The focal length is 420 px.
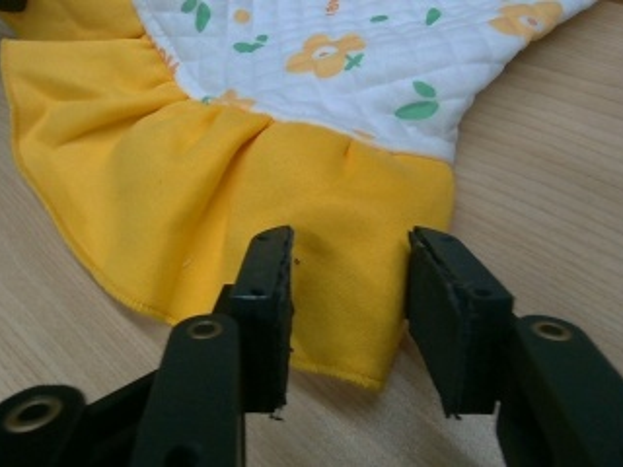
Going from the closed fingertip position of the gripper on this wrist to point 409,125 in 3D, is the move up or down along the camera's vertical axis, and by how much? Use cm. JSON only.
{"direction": "up", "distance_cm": 4.1}

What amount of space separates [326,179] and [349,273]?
3.3 cm

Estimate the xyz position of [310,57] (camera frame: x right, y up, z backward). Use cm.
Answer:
(0.0, 6.9, -16.6)

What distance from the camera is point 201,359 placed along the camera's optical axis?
0.06 meters

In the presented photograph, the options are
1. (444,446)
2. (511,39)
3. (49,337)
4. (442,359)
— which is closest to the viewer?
(442,359)

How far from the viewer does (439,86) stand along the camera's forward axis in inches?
5.53

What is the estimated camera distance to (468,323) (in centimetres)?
6.8

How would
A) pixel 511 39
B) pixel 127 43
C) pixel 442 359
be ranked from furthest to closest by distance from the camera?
1. pixel 127 43
2. pixel 511 39
3. pixel 442 359

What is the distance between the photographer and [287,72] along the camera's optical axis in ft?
0.54

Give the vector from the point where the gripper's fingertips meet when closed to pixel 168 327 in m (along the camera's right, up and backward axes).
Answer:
(-0.048, -0.019, -0.002)

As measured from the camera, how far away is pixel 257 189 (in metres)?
0.12

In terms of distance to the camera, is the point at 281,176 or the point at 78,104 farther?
the point at 78,104

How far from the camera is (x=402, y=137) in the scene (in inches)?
5.28

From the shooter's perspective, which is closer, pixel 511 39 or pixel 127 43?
pixel 511 39

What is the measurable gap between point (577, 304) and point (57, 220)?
0.17 m

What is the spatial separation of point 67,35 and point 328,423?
0.687ft

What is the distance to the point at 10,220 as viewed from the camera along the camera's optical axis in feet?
0.53

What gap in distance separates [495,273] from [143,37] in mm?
180

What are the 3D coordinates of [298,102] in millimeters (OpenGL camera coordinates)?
(-5, 48, -153)

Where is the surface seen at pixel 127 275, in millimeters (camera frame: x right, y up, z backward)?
(-51, -12, -117)

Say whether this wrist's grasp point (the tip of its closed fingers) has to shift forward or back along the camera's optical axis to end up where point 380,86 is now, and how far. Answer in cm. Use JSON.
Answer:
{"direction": "forward", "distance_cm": 3.3}

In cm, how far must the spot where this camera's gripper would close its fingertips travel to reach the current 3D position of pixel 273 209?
2.4

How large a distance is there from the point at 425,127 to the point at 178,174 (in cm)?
8.0

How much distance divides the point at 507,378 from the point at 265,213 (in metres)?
0.07

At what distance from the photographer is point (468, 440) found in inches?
4.09

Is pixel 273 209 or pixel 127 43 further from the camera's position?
pixel 127 43

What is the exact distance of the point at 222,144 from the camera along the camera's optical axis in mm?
135
